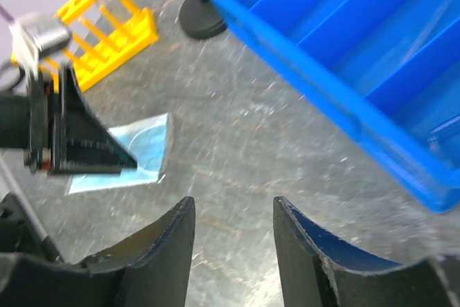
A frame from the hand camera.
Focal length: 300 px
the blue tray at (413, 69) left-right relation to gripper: right
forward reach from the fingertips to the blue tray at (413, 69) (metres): 0.119
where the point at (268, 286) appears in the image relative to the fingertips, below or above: below
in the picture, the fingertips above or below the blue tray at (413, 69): below
